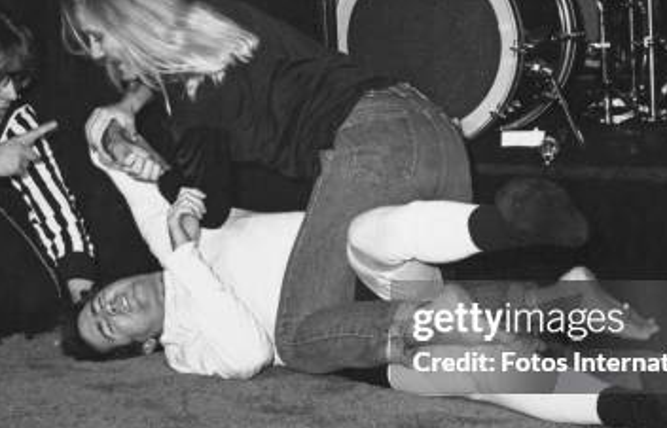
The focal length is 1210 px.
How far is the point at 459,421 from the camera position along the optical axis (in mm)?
2659

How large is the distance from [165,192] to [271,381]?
61 cm

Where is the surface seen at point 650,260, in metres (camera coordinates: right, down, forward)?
(0.84, 0.12, 3.23)

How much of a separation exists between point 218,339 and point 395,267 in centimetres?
51

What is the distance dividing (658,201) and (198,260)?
4.03ft

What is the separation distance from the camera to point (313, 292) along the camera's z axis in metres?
2.80

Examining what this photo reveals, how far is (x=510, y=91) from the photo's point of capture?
387 centimetres

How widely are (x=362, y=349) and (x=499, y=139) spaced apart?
1.34 metres

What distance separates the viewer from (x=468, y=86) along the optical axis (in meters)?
3.97

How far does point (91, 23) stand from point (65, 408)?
107 centimetres

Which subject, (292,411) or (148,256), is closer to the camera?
(292,411)

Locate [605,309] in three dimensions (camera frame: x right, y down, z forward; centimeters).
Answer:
(62, 22, 281)

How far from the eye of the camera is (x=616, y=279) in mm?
3294

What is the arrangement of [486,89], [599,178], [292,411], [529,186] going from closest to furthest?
[529,186]
[292,411]
[599,178]
[486,89]

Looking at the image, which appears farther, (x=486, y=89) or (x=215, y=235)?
(x=486, y=89)

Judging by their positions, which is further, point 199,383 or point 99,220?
point 99,220

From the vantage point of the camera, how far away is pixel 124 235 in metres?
3.80

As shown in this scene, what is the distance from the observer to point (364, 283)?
9.45 ft

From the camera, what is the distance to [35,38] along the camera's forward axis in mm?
3593

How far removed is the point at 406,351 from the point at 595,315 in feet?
1.60

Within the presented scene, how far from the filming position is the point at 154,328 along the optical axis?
3185mm

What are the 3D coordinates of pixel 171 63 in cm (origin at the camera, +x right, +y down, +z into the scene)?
(-41, -38, 305)

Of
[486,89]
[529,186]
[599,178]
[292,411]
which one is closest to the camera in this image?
[529,186]
